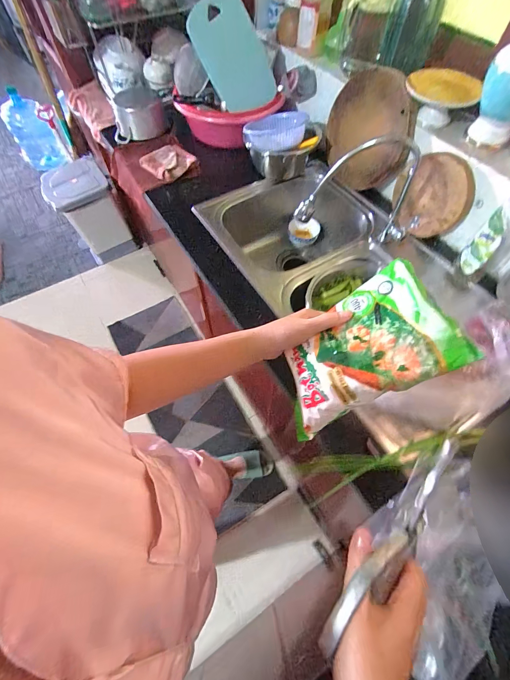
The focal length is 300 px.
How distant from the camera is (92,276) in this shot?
1.877 meters

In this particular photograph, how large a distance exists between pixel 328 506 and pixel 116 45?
2.011 meters

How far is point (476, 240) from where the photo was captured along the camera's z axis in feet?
2.292

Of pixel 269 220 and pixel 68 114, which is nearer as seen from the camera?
pixel 269 220

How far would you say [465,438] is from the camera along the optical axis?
54.4cm

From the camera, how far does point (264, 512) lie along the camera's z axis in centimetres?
120.6

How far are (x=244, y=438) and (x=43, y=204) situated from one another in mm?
2232

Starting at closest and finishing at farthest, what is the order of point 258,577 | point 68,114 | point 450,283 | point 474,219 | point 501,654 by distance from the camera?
point 501,654 → point 474,219 → point 450,283 → point 258,577 → point 68,114

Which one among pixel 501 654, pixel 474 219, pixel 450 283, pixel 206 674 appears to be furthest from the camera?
pixel 206 674

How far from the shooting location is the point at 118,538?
0.647ft

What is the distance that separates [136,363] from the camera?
0.410 m

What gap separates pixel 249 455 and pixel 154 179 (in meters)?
1.098

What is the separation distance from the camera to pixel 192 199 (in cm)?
101.5

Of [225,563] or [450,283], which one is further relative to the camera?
[225,563]

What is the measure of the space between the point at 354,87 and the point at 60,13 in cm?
109.4

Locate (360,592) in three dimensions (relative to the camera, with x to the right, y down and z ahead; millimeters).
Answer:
(81, 196, 233)

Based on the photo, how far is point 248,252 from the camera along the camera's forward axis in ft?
3.563

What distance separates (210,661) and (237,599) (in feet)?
0.553

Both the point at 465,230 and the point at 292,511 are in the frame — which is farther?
the point at 292,511

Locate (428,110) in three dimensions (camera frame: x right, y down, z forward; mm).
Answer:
(409, -541, 708)

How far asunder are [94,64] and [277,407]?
1.571 metres

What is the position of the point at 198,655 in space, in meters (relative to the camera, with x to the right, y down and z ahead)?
(-0.178, 0.991, 0.944)

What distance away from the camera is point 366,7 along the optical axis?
2.384 feet
